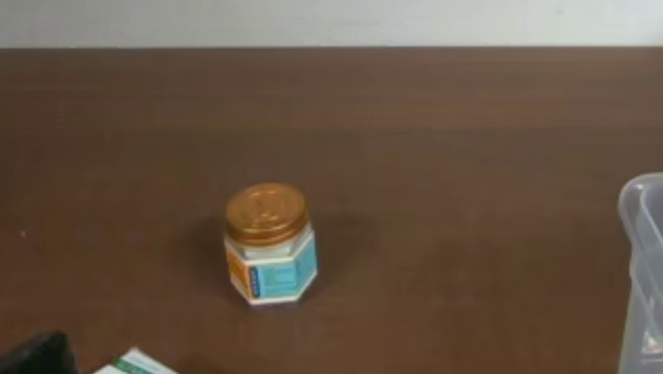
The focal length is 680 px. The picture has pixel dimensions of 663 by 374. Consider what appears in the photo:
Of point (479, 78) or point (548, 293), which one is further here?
point (479, 78)

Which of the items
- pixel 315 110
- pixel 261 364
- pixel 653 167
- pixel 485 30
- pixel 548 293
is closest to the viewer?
pixel 261 364

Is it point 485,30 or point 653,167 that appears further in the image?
point 485,30

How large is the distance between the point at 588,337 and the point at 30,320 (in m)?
0.274

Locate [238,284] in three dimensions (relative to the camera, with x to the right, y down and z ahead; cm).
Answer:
(-4.5, 4.8, 35.7)

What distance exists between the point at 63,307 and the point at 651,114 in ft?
1.352

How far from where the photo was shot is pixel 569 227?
0.391 metres

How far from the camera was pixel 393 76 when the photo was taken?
570 millimetres

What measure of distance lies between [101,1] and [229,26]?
4.52 inches

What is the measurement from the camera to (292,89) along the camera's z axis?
56.1 centimetres

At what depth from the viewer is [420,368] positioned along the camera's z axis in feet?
1.041

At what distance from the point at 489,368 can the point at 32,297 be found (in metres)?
0.236

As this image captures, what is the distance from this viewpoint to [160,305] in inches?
14.32

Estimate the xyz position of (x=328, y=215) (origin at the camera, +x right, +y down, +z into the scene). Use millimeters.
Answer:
(0, 16, 417)

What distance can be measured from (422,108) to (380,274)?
0.190m

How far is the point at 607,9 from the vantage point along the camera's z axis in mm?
579

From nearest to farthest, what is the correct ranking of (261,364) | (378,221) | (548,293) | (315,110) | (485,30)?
1. (261,364)
2. (548,293)
3. (378,221)
4. (315,110)
5. (485,30)

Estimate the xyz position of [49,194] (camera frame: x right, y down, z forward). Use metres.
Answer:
(-0.176, 0.003, 0.455)

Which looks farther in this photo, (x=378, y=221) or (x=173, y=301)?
(x=378, y=221)

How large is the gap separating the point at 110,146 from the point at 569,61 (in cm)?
38.0

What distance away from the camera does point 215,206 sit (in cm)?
43.1

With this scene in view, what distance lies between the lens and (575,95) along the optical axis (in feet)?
1.717

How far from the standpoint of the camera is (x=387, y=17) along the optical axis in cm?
60.7
